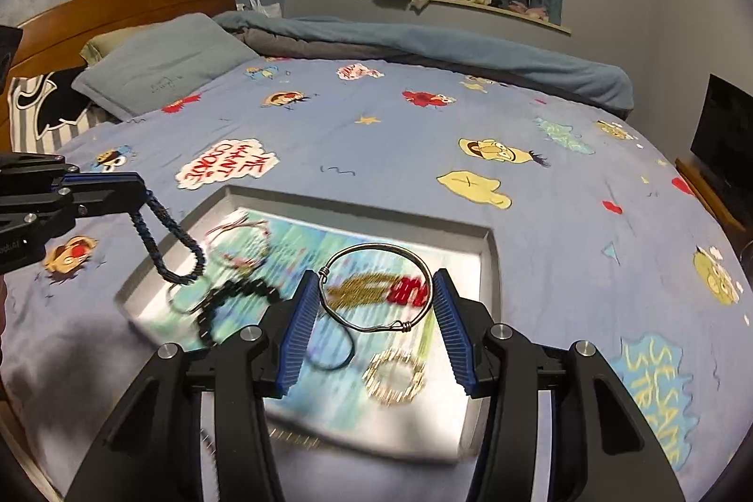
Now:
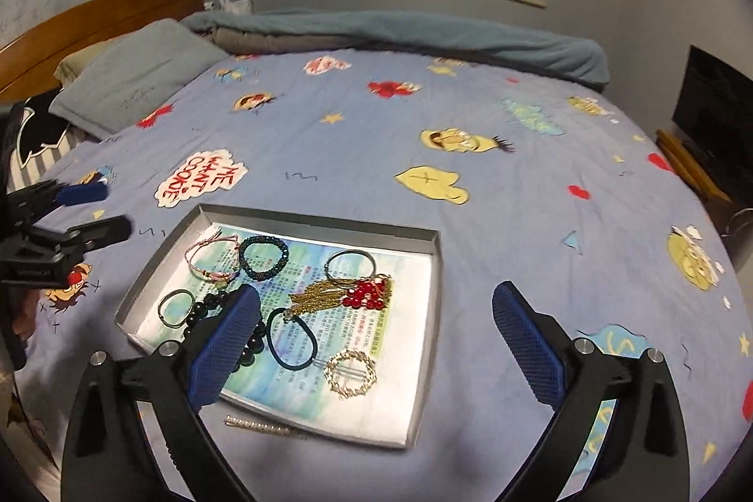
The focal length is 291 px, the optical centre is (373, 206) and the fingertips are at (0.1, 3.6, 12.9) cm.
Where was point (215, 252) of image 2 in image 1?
[240, 237]
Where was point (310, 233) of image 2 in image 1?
[350, 223]
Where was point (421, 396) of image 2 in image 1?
[475, 405]
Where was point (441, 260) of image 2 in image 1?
[497, 257]
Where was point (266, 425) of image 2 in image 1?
[291, 433]
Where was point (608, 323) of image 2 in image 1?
[648, 330]
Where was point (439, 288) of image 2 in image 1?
[494, 286]
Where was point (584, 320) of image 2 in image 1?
[625, 326]
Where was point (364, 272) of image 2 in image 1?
[410, 268]
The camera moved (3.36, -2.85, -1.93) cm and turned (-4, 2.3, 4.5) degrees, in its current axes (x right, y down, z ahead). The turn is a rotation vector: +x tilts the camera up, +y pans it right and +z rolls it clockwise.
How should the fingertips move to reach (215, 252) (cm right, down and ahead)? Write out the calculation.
In image 1: (240, 237)
Lens distortion: too large to triangulate
Depth ≈ 29.8 cm
Right of the camera ≈ -18.3 cm
Down from the camera ≈ 5.3 cm
From the fingertips = (right, down, depth) − fingertips = (-18.3, 5.3, 29.8) − (0.1, 3.6, 12.9) = (-18.4, 1.7, 16.9) cm
Between the fingers? no
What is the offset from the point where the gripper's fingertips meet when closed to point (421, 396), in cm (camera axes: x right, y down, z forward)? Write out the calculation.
In image 1: (475, 405)
Lens distortion: too large to triangulate
Depth ≈ 16.5 cm
Right of the camera ≈ 3.2 cm
Down from the camera ≈ 12.9 cm
From the fingertips = (right, down, depth) − fingertips = (3.2, 12.9, 16.5) − (0.1, 3.6, 12.9) = (3.1, 9.3, 3.6) cm
Between the fingers? no
